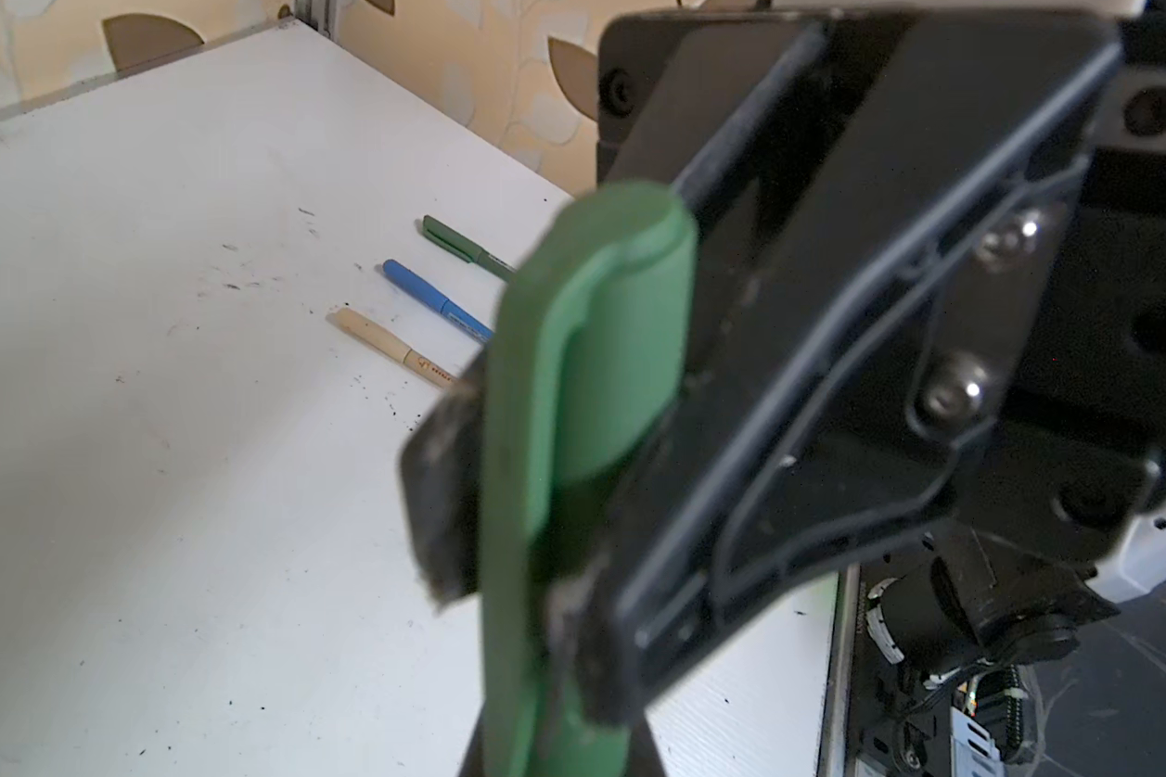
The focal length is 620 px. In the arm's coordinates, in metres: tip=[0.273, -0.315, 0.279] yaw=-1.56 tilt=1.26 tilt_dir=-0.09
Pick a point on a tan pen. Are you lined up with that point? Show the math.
Tan pen: at (350, 319)
Spot straight below the gripper: below the picture
Gap right in the picture: about -0.084 m
Gap up in the picture: about 0.320 m
Picture right, in the arm's axes = (cos(yaw), sin(yaw)) = (cos(-1.56), sin(-1.56)) = (0.011, -1.000)
Picture up, in the arm's axes = (-sin(yaw), cos(yaw)) = (1.000, 0.011)
Move = gap right * picture right + gap up * picture up = -0.084 * (0.011, -1.000) + 0.320 * (1.000, 0.011) = (0.319, 0.088) m
New position = tip + move = (0.273, -0.315) + (0.319, 0.088) = (0.592, -0.227) m
Length of the move = sqrt(0.319^2 + 0.088^2) = 0.331 m
Lined up (within 0.02 m)? 0.331 >= 0.02, so no
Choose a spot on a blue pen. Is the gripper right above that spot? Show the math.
Blue pen: at (417, 288)
Spot straight below the gripper: below the picture
Gap right in the picture: about -0.042 m
Gap up in the picture: about 0.363 m
Picture right, in the arm's axes = (cos(yaw), sin(yaw)) = (cos(-1.56), sin(-1.56)) = (0.011, -1.000)
Picture up, in the arm's axes = (-sin(yaw), cos(yaw)) = (1.000, 0.011)
Move = gap right * picture right + gap up * picture up = -0.042 * (0.011, -1.000) + 0.363 * (1.000, 0.011) = (0.363, 0.046) m
New position = tip + move = (0.273, -0.315) + (0.363, 0.046) = (0.636, -0.269) m
Length of the move = sqrt(0.363^2 + 0.046^2) = 0.366 m
Lined up (within 0.02 m)? 0.366 >= 0.02, so no
